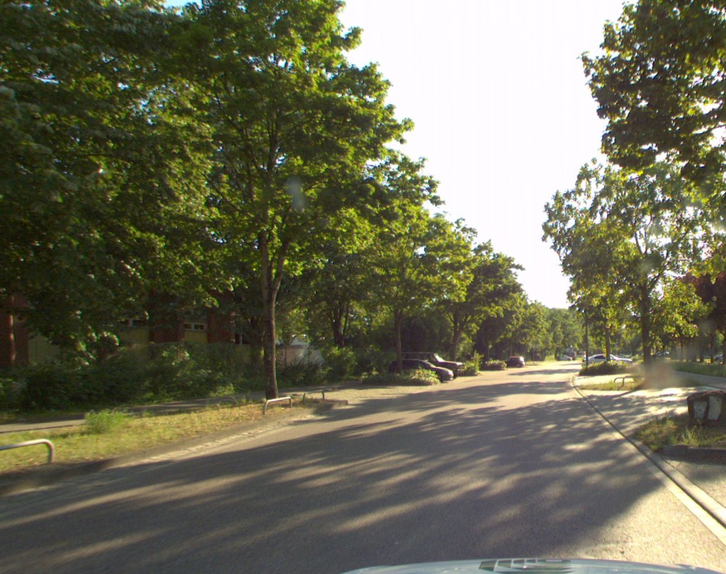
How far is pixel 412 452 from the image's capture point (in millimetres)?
8412

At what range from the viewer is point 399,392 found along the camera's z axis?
2442 centimetres

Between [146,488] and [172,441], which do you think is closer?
[146,488]

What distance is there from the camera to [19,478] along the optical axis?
8.15 metres

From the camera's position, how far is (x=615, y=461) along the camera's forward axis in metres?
6.92

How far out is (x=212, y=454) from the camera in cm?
1009

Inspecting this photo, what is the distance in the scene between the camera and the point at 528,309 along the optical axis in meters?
76.2

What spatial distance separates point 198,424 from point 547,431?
747 cm

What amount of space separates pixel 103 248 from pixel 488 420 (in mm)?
11319

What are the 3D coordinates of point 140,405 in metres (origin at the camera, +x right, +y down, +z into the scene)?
(-6.78, 3.87, 20.53)

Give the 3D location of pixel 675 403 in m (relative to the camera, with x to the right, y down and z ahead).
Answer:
(8.21, 2.98, 13.14)

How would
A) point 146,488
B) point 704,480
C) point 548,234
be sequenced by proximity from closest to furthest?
point 704,480 < point 146,488 < point 548,234

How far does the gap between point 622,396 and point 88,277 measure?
14693 millimetres

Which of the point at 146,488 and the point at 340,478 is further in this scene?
the point at 146,488

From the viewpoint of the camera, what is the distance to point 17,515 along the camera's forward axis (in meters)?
6.85

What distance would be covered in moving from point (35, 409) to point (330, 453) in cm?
1164

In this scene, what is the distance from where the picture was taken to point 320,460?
8.49 meters

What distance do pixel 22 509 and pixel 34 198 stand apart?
7.51 m

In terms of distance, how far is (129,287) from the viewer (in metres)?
16.8

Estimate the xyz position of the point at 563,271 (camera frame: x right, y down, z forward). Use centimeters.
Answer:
(1467, -125, 3924)

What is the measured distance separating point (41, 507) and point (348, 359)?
3220 cm

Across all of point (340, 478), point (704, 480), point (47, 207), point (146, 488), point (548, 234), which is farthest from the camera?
point (548, 234)

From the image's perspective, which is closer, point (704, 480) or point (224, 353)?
point (704, 480)
